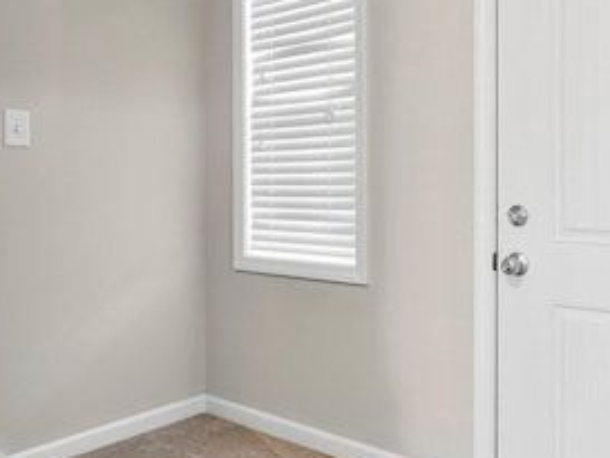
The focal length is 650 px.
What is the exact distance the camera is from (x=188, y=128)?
2.66m

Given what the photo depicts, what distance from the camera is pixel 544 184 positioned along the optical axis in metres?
1.63

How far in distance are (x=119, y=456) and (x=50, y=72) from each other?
1314mm

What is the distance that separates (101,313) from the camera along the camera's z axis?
247cm

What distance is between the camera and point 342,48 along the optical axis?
2146 mm

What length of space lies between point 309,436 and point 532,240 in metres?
1.12

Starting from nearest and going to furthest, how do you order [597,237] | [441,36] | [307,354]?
[597,237] < [441,36] < [307,354]

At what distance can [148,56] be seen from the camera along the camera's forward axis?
2.51 metres

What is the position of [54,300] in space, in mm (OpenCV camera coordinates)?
(-815, 230, 2356)

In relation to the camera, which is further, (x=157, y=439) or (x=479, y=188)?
(x=157, y=439)

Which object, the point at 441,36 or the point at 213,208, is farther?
the point at 213,208

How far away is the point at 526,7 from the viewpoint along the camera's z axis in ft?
5.34

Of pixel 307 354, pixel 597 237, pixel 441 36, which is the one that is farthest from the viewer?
pixel 307 354

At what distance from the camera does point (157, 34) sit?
2529mm

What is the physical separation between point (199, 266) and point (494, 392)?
54.0 inches

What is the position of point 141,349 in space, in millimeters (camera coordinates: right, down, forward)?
(-582, 439, 2575)

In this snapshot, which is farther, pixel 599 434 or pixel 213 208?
pixel 213 208

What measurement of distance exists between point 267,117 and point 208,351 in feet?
3.25

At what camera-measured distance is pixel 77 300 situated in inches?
94.8

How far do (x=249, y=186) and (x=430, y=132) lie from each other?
869 mm

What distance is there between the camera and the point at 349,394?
2208 millimetres

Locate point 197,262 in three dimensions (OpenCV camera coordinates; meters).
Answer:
(-0.41, 0.13, 2.73)

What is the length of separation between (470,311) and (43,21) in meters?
1.67
